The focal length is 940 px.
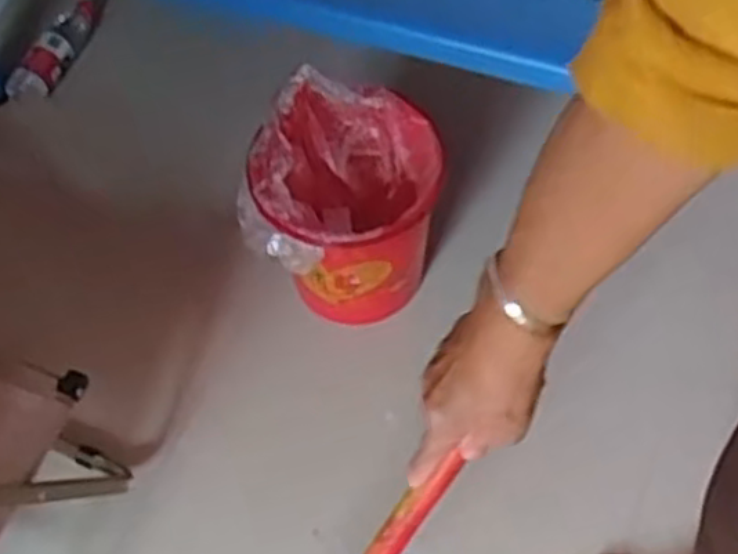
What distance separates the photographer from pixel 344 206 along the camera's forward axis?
133.1 cm

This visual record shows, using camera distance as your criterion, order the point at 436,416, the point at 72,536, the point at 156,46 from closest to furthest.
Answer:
the point at 436,416
the point at 72,536
the point at 156,46

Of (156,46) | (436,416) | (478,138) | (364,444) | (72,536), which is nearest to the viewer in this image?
(436,416)

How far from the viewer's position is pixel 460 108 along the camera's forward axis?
142.4cm

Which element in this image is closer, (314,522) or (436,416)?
(436,416)

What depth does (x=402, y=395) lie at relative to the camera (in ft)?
4.325

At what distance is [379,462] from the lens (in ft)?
4.242

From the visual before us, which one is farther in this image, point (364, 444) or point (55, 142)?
point (55, 142)

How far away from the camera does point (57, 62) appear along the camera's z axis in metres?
1.576

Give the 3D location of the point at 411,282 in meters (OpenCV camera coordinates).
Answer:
(0.061, 0.008, 1.369)

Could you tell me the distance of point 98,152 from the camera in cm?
164.7

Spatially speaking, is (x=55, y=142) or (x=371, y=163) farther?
(x=55, y=142)

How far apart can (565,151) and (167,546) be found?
3.032 feet

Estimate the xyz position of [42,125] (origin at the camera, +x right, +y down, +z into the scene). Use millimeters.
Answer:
(-558, -260, 1599)

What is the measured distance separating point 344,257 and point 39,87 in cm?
66.7

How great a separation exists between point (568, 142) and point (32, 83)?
1.260m

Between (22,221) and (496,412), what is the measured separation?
129.3cm

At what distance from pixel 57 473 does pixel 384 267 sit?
0.508 metres

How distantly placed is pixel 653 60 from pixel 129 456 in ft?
3.406

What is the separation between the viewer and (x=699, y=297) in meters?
1.110

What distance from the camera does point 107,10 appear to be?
5.215 ft

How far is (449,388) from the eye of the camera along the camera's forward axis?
0.574 m

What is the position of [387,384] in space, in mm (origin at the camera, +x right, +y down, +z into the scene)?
(26, 152, 1329)
